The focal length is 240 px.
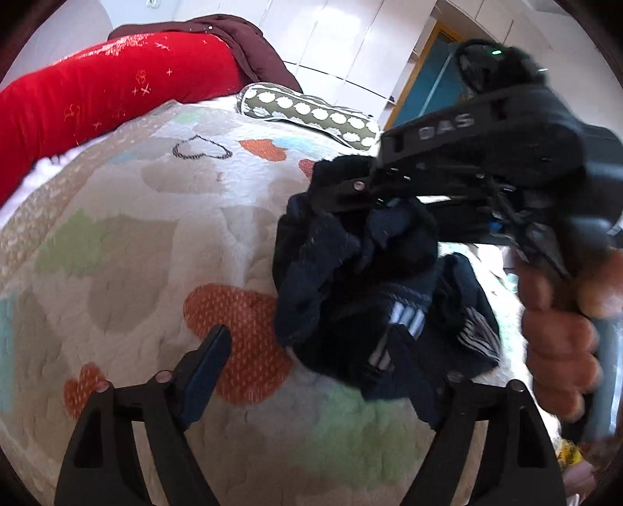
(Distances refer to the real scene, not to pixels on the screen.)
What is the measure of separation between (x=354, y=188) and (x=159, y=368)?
155 millimetres

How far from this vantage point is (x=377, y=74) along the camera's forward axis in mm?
1496

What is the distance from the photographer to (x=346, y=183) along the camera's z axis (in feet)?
0.402

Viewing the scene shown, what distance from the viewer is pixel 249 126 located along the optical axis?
455mm

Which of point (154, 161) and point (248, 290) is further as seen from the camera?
point (154, 161)

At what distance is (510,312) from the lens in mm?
311

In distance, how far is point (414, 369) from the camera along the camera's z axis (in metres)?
0.079

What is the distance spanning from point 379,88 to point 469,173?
216.0cm

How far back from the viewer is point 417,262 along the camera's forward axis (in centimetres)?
11.9

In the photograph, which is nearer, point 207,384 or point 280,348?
point 207,384

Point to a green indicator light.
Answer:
[495,52]

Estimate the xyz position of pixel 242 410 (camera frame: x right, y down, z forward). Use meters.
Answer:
(-0.040, 0.088, 0.119)

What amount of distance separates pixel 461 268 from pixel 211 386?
249 mm

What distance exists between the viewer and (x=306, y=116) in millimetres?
548

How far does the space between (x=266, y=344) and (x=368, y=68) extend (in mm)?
2172

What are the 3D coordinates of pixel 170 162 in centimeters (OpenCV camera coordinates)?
(-19.2, -13.7, 27.0)

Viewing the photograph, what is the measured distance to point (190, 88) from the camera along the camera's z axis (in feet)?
1.482

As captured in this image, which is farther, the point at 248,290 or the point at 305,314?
the point at 248,290
